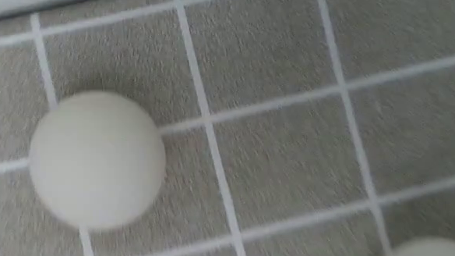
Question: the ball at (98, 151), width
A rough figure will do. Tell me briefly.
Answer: Width-wise, the ball at (98, 151) comes in at 4 centimeters.

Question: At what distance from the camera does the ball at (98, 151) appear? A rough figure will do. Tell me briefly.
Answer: From where the picture was taken, the ball at (98, 151) is about 21 centimeters away.

